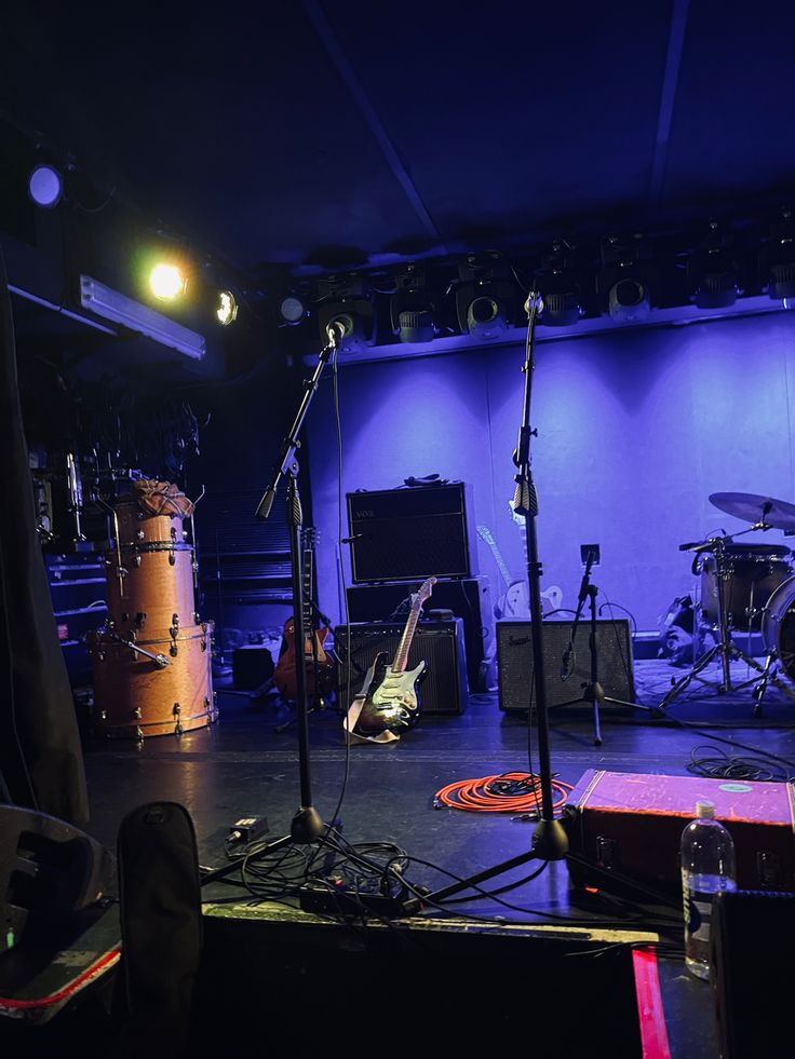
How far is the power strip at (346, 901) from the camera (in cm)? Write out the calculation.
Edges: (298, 894), (407, 901)
Physical span ≈ 26.9 cm
Apparent span = √((407 - 298)² + (901 - 894)²) = 109 px
Focal length ≈ 740 px
Depth = focal length × physical span / apparent span = 740 × 26.9 / 109 = 182.6 cm
